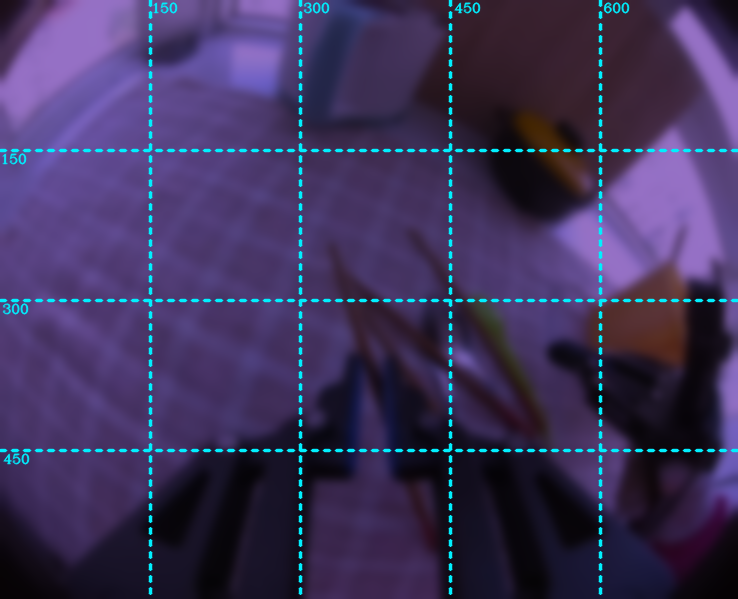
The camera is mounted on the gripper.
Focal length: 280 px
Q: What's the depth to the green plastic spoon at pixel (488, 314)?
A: The green plastic spoon at pixel (488, 314) sits about 22.8 cm away.
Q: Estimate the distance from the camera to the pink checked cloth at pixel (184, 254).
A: 16.9 cm.
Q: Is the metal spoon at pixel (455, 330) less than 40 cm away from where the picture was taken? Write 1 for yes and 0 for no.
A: 1
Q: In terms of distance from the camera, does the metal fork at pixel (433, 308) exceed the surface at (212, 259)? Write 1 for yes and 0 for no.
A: 1
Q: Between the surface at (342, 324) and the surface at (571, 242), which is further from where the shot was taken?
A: The farther one is the surface at (571, 242).
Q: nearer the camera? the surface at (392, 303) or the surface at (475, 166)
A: The surface at (392, 303), by the look of it.
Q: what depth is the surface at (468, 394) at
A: Its depth is about 19.8 cm.
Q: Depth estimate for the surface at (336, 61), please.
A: Around 16.7 cm.
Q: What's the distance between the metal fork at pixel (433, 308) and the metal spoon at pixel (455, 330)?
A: About 2.3 cm.
